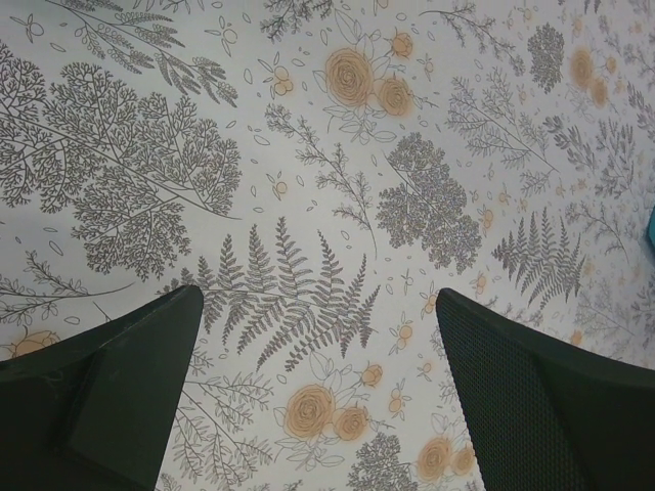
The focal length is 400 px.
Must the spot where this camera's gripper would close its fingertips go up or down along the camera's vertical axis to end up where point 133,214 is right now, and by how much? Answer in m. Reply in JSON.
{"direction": "up", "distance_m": 0.037}

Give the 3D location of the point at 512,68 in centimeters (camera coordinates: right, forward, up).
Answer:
(17.3, 35.6, 16.2)

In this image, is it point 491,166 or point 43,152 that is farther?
point 491,166

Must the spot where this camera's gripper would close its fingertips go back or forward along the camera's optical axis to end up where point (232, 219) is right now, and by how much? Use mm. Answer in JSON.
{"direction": "forward", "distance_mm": 97}

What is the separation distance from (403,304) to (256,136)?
17.1 centimetres

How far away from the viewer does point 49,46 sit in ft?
0.638

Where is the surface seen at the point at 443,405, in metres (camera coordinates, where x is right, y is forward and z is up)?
(0.110, 0.353, -0.138)

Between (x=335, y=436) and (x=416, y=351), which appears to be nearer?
(x=335, y=436)

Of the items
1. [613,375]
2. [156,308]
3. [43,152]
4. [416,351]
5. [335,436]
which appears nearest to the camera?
[613,375]

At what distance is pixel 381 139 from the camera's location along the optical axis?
0.964ft

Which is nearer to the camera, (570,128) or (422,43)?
(422,43)

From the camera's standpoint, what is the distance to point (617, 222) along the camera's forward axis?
47.0 centimetres

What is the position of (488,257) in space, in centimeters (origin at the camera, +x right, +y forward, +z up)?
(15.4, 36.4, -0.7)

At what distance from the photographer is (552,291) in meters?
0.417

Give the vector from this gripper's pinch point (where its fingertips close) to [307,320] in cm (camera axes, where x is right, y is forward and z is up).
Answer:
(-0.7, 12.9, -3.1)

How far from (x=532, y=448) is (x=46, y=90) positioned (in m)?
0.243

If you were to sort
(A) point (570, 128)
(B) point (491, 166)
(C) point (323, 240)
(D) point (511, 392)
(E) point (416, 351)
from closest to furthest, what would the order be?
(D) point (511, 392) → (C) point (323, 240) → (E) point (416, 351) → (B) point (491, 166) → (A) point (570, 128)

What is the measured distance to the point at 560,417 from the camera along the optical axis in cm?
7.3

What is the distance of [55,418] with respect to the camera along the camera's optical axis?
7.0cm

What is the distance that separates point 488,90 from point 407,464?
0.328 metres

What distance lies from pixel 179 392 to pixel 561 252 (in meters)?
0.418

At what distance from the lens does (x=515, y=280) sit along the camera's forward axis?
385 millimetres

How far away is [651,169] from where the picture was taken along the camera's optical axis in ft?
1.632

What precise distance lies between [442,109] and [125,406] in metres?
0.307

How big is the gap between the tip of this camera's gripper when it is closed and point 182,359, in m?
0.051

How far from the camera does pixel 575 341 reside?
44.8cm

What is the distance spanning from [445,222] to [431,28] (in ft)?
0.499
